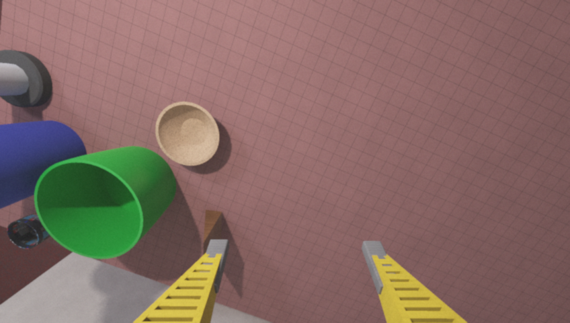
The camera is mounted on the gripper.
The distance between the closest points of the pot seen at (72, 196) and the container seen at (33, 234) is 133 millimeters.
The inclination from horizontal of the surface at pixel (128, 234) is 86°.
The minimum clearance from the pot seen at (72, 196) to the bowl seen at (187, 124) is 24 millimeters.
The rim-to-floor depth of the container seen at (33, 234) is 31 millimeters.
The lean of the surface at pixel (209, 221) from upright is 0°.
